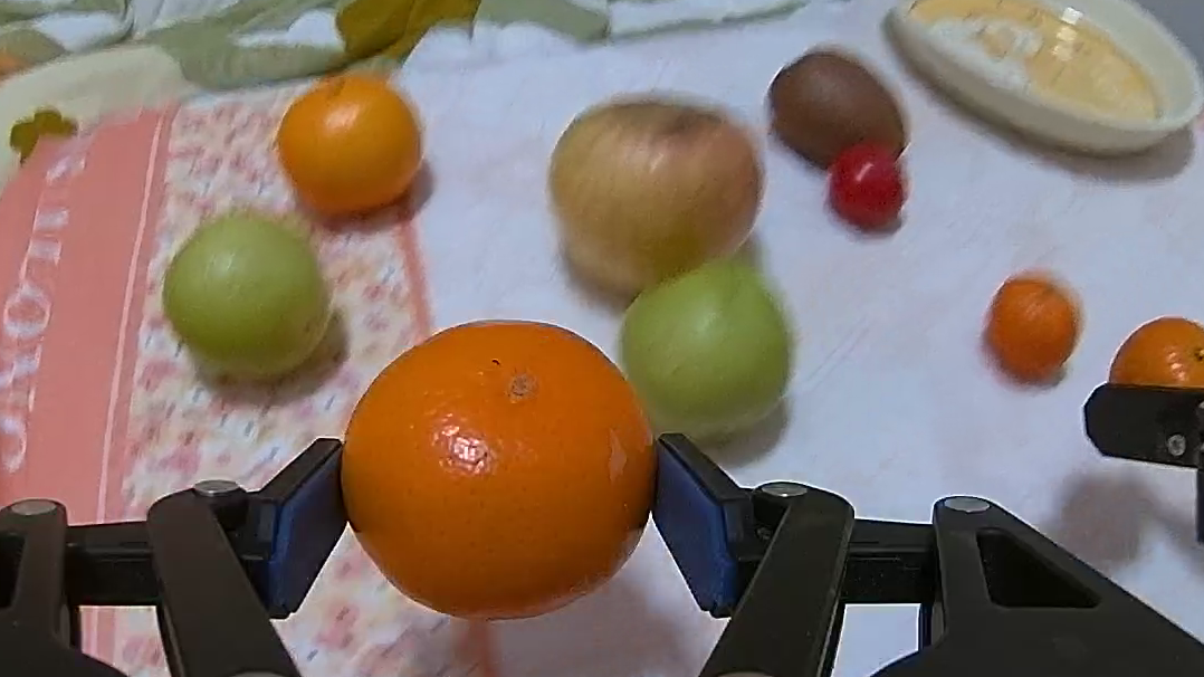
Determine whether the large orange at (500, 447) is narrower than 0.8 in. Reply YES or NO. NO
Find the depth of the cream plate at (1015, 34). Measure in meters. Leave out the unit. 0.415
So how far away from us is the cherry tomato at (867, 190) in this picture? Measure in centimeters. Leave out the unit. 30.0
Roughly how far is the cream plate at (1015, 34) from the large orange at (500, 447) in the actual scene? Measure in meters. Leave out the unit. 0.451
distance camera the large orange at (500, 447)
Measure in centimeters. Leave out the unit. 12.7
